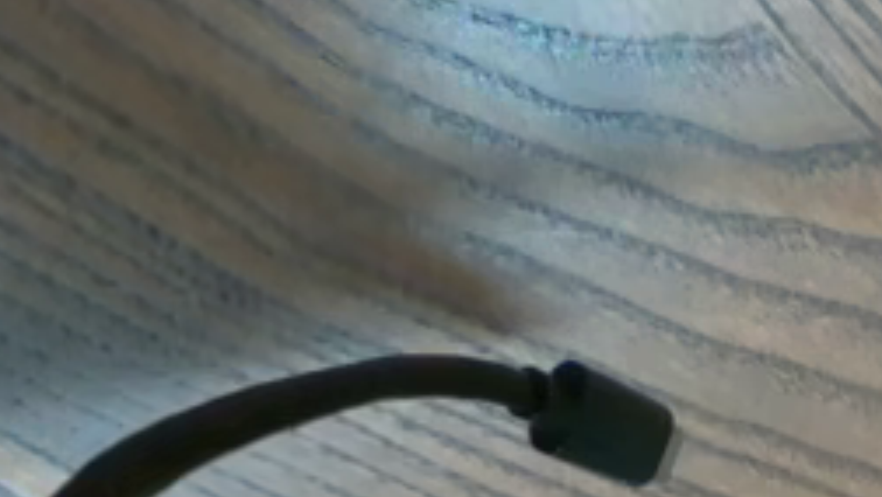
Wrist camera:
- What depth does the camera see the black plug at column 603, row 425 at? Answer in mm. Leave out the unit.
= 201
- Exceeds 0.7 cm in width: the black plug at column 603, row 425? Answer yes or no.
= Yes
